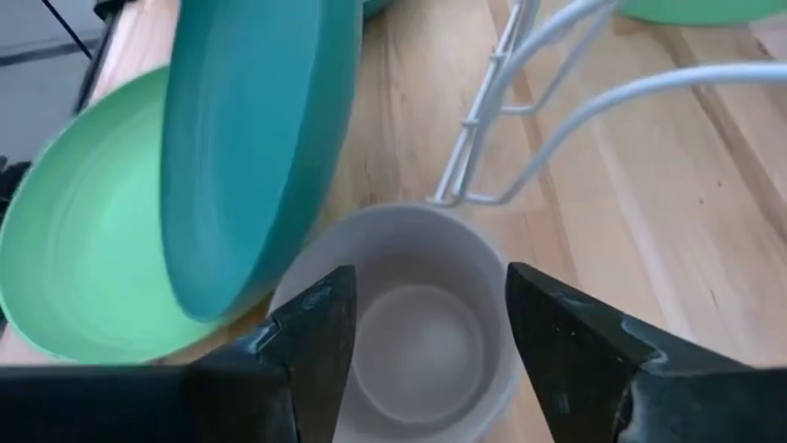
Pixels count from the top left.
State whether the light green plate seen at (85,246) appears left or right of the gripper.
Left.
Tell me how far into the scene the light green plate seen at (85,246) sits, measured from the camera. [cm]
About 31.2 cm.
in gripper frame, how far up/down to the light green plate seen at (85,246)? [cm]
Down 7.3 cm.
